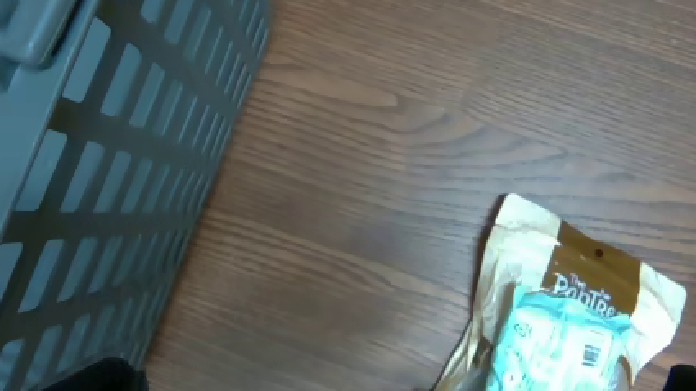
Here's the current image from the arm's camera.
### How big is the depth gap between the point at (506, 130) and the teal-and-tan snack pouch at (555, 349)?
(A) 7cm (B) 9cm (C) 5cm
(A)

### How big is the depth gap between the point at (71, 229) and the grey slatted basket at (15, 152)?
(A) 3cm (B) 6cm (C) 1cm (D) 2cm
(B)

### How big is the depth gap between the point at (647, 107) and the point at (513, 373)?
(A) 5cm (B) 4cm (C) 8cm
(A)

